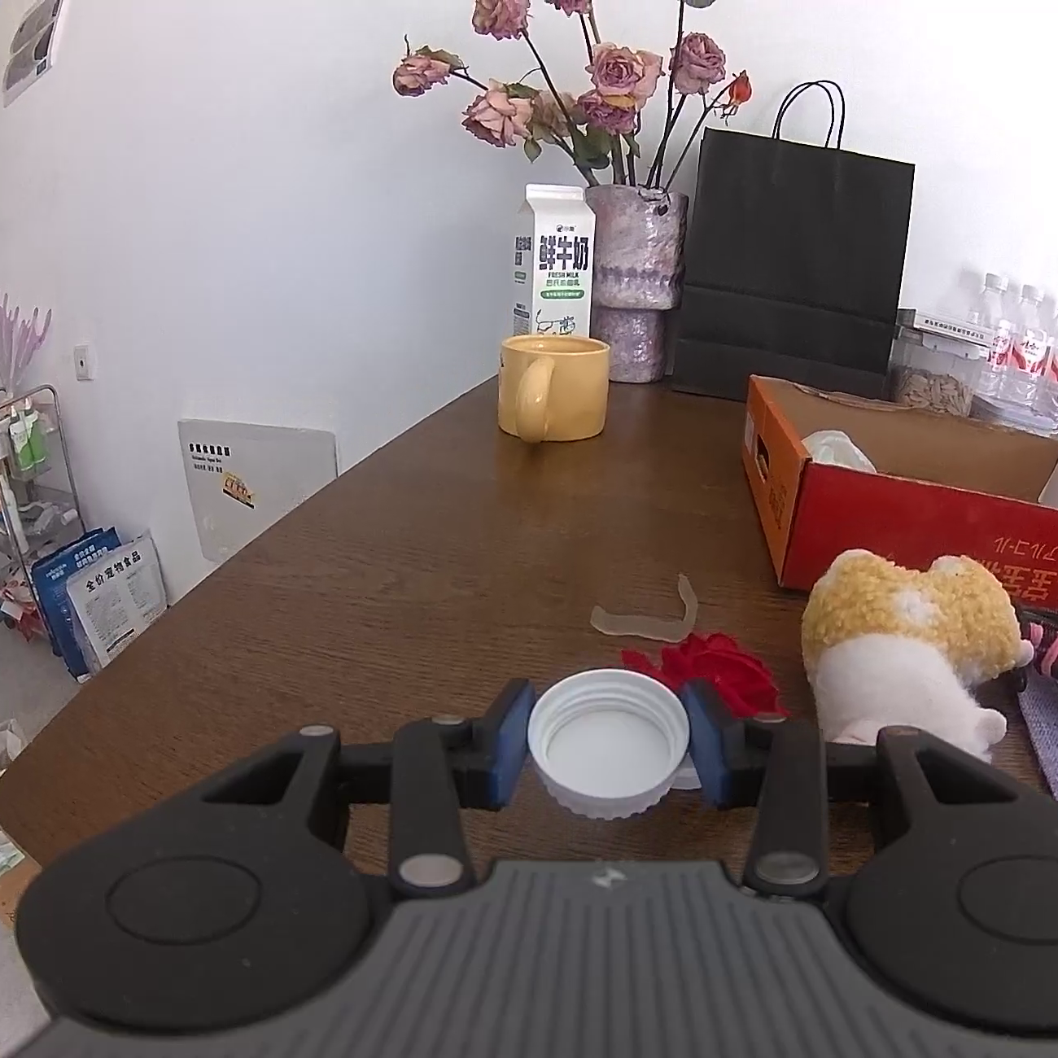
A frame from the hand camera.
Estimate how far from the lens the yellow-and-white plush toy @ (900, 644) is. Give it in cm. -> It's 19.7 cm away.
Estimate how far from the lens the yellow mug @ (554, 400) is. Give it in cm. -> It's 48.2 cm away.
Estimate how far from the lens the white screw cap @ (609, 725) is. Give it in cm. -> It's 13.2 cm away.
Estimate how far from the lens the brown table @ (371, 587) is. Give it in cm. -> It's 29.2 cm away.
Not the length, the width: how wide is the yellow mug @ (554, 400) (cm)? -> Something like 9.2 cm.
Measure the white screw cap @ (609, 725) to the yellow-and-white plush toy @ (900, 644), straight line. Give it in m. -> Close to 0.122 m.
